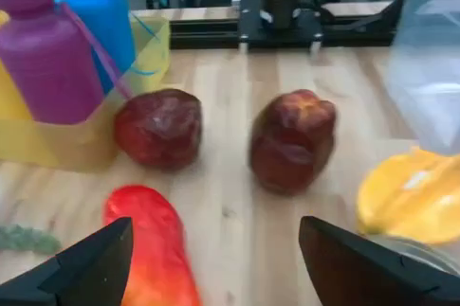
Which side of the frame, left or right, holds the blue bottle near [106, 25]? Left.
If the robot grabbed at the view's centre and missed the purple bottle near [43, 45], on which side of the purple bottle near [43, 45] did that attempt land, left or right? Right.
